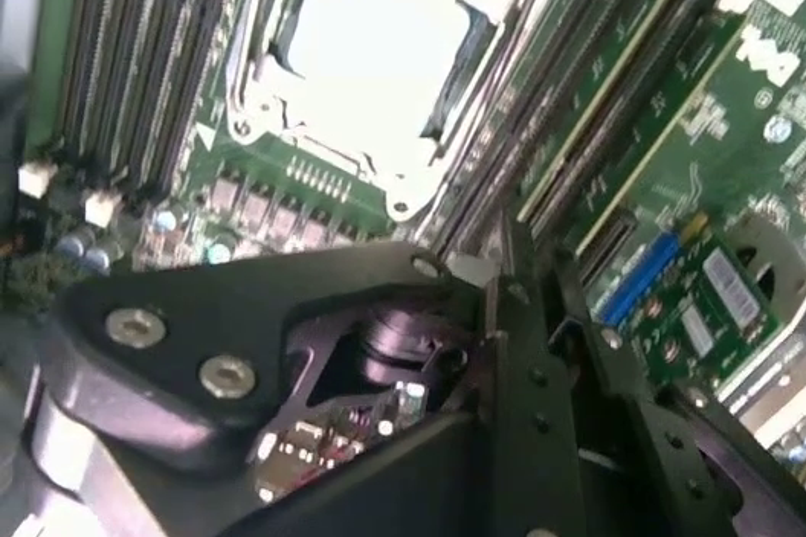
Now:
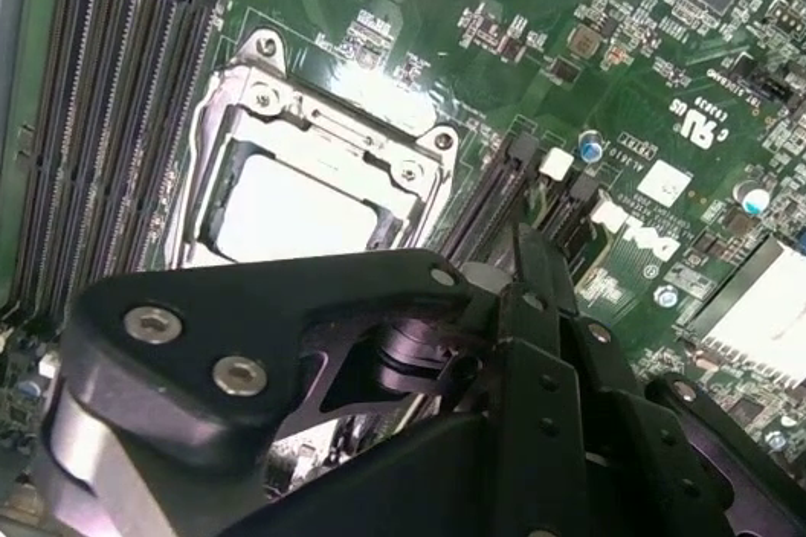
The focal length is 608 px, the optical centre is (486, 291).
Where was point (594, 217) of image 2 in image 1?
[721, 3]
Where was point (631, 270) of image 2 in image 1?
[741, 98]
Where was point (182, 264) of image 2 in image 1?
[244, 91]
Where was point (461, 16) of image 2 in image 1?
out of view
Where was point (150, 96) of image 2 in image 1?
out of view
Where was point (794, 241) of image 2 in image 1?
out of view
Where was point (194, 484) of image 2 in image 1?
on the gripper
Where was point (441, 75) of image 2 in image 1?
out of view
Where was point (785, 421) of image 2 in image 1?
out of view
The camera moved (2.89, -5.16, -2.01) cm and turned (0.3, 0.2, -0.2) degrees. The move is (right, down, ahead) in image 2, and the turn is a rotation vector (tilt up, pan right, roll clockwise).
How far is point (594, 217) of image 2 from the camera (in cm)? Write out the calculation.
Match in image 1: (721, 3)
Lens distortion: small
With the camera's turn undone = (721, 3) rotated by (-0.3, -0.2, 0.2) degrees = (719, 8)
Shift in y = 8 − 217 = -209 px
Pixels from centre = 8 − 291 = -283 px
Depth = (focal length × move down − pixels from centre × move ahead) ÷ shift = (608 × (-5.16) − (-283) × (-2.01)) ÷ (-209) = (-3137.28 − 568.83) ÷ (-209) = -3706.11 ÷ (-209) = 17.7 cm
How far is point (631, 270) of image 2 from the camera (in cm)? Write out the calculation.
Match in image 1: (741, 98)
Lens distortion: small
With the camera's turn undone = (741, 98) rotated by (-0.3, -0.2, 0.2) degrees = (739, 103)
Shift in y = 103 − 270 = -167 px
Pixels from centre = 103 − 291 = -188 px
Depth = (focal length × move down − pixels from centre × move ahead) ÷ shift = (608 × (-5.16) − (-188) × (-2.01)) ÷ (-167) = (-3137.28 − 377.88) ÷ (-167) = -3515.16 ÷ (-167) = 21.0 cm
